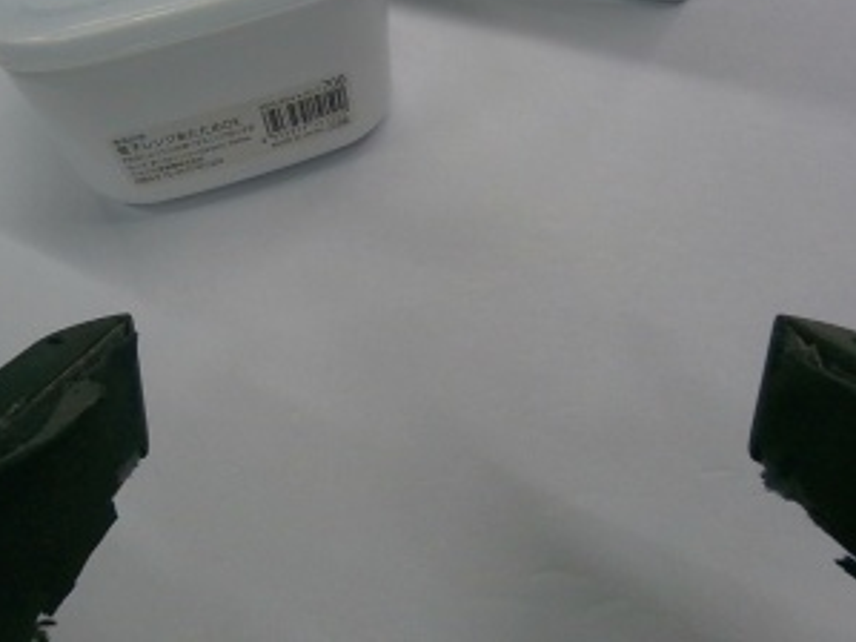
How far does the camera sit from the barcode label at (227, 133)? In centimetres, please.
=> Approximately 17.6 cm.
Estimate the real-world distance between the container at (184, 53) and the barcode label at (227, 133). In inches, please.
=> Approximately 1.1 in.
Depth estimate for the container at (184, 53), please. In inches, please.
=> Approximately 6.1 in.
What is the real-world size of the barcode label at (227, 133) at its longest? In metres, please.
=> Approximately 0.067 m.
